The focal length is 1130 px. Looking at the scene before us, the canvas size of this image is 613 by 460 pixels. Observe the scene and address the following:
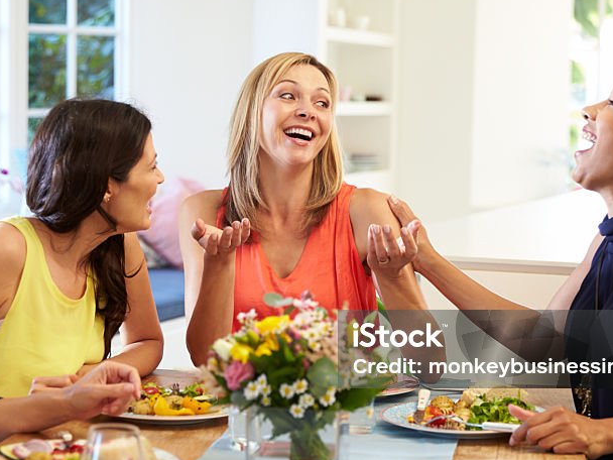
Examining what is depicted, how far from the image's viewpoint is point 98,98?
2257mm

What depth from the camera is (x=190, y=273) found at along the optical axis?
2664 millimetres

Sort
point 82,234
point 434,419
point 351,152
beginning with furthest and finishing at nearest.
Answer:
point 351,152, point 82,234, point 434,419

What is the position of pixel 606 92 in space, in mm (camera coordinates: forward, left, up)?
(7616, -1977, 909)

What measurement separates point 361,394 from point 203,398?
0.56 meters

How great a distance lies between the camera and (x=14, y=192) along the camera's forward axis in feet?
17.1

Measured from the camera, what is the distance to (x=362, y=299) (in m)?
2.63

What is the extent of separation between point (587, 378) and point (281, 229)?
813mm

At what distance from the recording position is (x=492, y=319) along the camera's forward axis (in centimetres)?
248

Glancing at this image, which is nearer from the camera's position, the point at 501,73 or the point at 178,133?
the point at 178,133

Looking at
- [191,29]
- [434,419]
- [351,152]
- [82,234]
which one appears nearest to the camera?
[434,419]

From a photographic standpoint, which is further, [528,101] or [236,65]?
[528,101]

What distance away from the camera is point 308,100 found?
2620 mm

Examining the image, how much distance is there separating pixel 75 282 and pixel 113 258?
11cm

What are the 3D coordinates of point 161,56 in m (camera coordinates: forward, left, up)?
(5.84, 0.75, 0.90)

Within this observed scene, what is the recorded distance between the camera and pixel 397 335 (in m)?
2.46

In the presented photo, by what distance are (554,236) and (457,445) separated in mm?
2067

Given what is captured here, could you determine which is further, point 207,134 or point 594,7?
point 594,7

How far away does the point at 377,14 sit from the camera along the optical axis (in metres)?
6.94

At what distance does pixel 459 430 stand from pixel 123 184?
815mm

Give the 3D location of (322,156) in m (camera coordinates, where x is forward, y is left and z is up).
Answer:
(2.71, -0.04, 0.17)

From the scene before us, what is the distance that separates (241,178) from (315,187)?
0.18 meters

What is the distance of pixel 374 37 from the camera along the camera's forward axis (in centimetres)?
669
